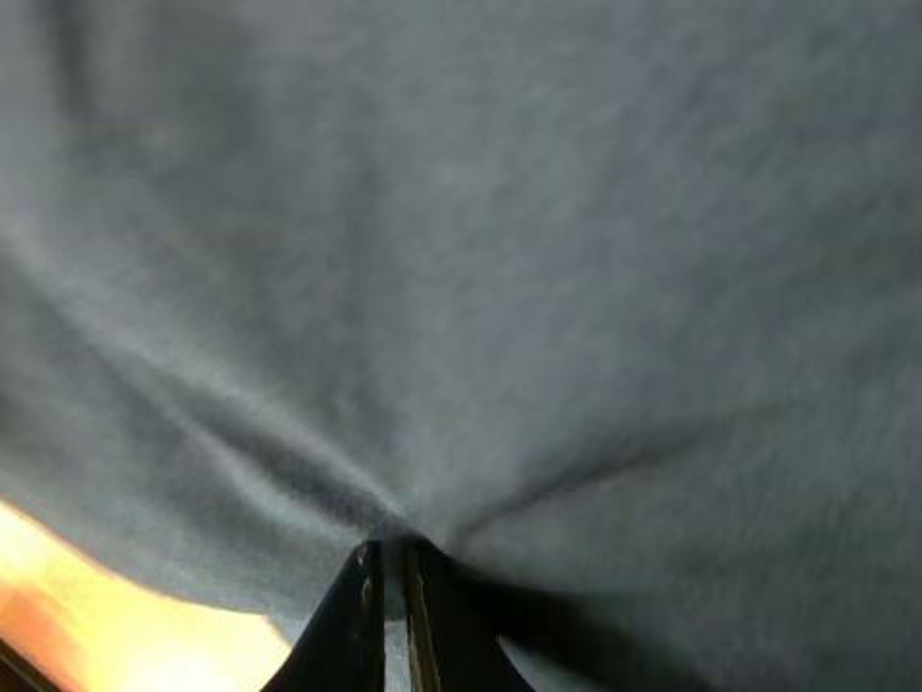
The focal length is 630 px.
### Horizontal and vertical move so the jaws point at the fabric @ column 533, row 279? Use a full sentence.
The gripper is lined up with the fabric @ column 533, row 279 once it moves 1.4 cm to the right and 4.8 cm up.

